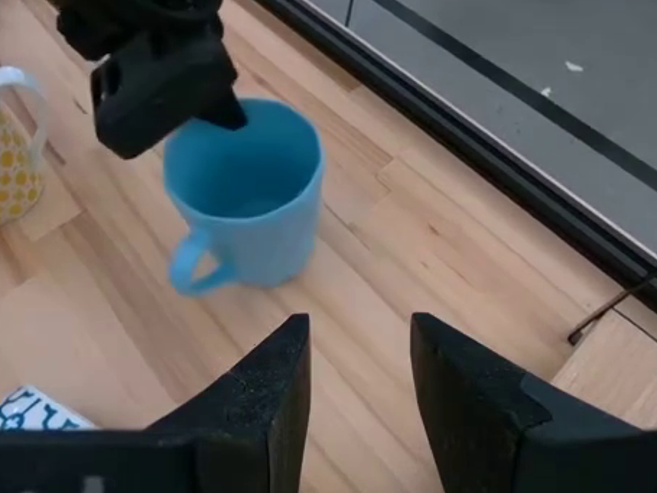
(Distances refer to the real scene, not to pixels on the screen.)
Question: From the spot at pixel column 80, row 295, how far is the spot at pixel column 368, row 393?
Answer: That's roughly 8.2 inches.

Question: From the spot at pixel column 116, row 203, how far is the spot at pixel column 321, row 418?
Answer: That's roughly 8.8 inches.

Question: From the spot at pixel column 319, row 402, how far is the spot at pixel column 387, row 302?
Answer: That's roughly 3.2 inches.

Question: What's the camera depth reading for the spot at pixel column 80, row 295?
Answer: 12.6 inches, roughly.

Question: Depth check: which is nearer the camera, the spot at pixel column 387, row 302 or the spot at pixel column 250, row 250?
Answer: The spot at pixel column 250, row 250, it seems.

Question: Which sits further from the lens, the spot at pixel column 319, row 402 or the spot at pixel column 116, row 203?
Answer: The spot at pixel column 116, row 203 is farther.

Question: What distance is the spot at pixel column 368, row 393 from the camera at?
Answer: The depth is 11.3 inches.

